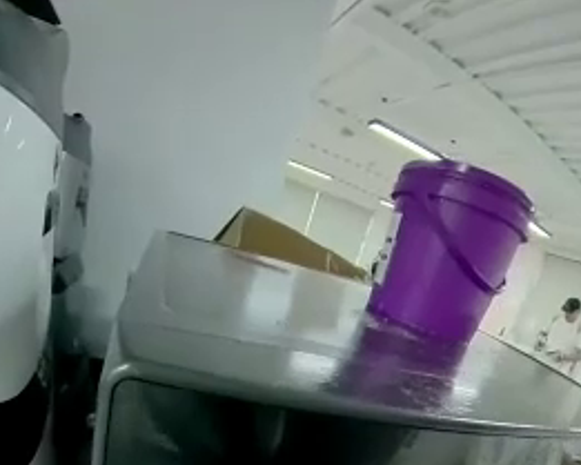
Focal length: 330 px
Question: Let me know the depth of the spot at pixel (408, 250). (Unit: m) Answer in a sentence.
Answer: The estimated depth of the spot at pixel (408, 250) from the camera is 0.366 m.

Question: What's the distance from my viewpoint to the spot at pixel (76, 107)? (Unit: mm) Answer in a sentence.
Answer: Seen from the camera, the spot at pixel (76, 107) lies at a depth of 1246 mm.

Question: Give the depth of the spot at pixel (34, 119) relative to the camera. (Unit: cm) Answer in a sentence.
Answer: The distance from the camera to the spot at pixel (34, 119) is 28.4 cm.

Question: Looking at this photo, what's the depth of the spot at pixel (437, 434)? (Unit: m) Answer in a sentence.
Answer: The distance from the camera to the spot at pixel (437, 434) is 0.115 m.

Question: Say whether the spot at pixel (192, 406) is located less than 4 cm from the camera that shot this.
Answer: No.

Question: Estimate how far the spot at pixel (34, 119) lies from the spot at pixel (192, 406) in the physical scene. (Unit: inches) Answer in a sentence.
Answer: The vector from the spot at pixel (192, 406) to the spot at pixel (34, 119) has a length of 13.4 in.

